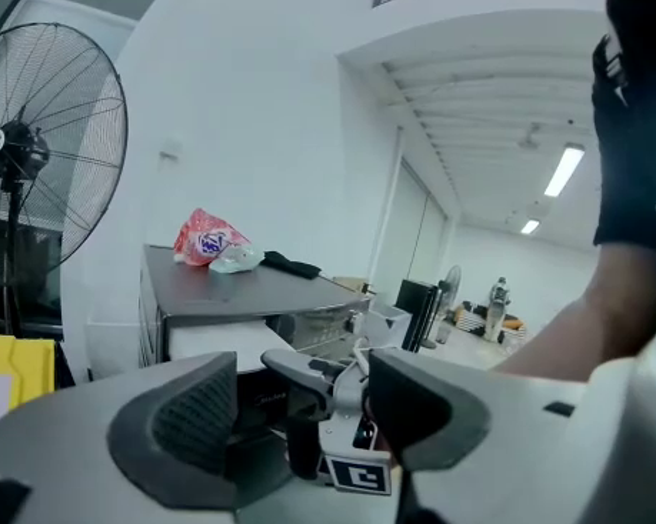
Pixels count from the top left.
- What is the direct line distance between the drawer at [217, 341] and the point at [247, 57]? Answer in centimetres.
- That's roughly 135.7 centimetres.
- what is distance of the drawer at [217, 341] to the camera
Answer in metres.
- 0.300 metres, roughly.
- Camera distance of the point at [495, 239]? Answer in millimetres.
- Around 4949 millimetres.
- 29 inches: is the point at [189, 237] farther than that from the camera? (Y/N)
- N
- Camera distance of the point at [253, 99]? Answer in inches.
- Its depth is about 36.6 inches.
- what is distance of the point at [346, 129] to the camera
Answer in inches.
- That's 60.3 inches.
